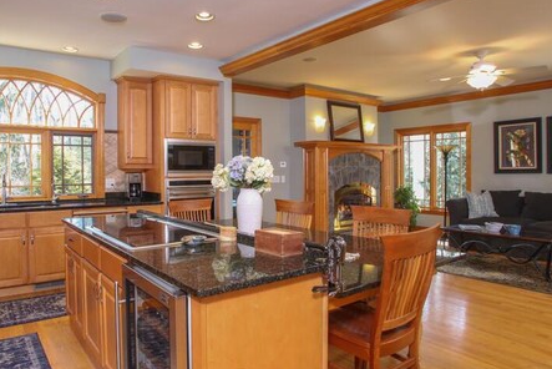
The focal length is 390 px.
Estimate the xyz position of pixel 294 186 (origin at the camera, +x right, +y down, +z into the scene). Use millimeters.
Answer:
(293, 29, 6766)

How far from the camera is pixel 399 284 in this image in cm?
189

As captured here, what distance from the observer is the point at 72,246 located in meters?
2.72

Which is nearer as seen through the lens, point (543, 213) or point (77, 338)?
point (77, 338)

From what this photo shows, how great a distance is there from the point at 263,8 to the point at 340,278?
2.53 metres

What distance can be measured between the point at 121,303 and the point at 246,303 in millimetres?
805

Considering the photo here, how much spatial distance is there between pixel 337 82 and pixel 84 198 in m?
4.24

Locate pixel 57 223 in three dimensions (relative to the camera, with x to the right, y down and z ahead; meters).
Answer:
(-2.29, 0.41, 3.93)

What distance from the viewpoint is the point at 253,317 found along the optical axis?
4.76ft

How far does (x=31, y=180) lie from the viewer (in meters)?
4.33

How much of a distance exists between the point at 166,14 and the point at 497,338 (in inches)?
147

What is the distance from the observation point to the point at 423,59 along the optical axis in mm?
5238

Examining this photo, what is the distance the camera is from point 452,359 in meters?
2.82

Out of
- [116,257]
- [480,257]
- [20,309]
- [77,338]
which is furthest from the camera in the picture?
[480,257]

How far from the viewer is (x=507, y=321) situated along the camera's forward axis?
3.54 m

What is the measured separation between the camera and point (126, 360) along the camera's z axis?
1873mm

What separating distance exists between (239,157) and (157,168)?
8.54 ft

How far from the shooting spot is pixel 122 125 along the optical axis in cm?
468

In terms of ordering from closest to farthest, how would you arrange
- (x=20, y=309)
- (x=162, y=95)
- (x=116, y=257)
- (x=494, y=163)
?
(x=116, y=257) → (x=20, y=309) → (x=162, y=95) → (x=494, y=163)

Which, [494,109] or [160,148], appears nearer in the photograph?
[160,148]

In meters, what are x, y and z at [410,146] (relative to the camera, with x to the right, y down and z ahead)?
(2.75, -0.79, 8.50)

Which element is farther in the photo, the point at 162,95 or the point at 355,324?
the point at 162,95

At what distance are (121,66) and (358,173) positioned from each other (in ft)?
14.6
